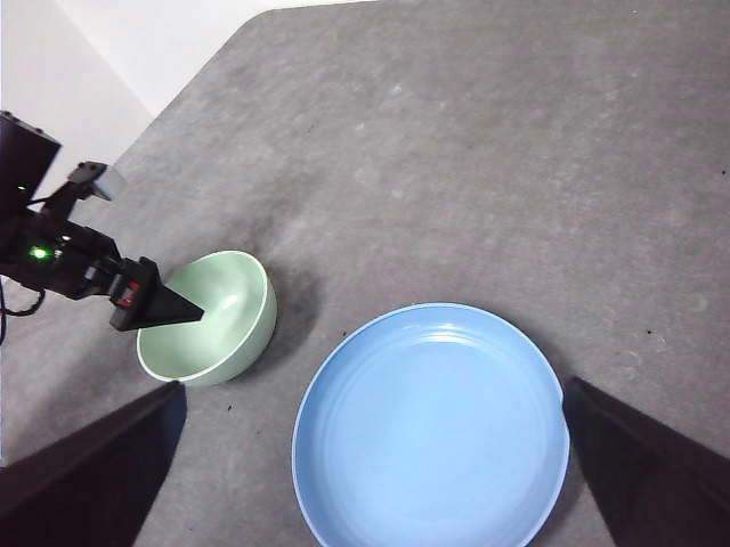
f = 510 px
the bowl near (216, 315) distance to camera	53.1 centimetres.
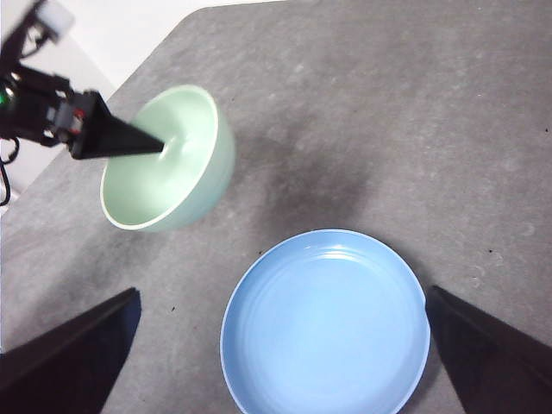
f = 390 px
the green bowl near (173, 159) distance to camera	40.7 centimetres.
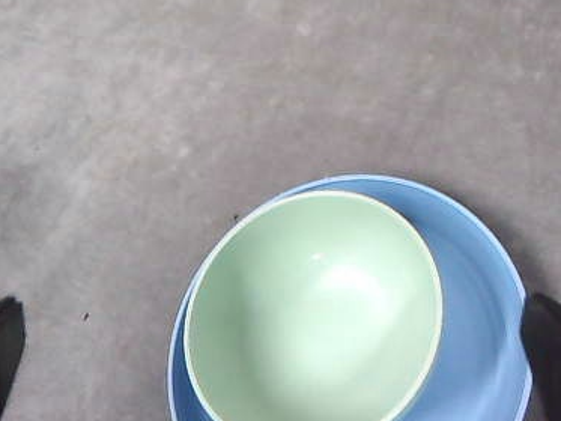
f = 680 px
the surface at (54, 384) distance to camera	45.3 centimetres.
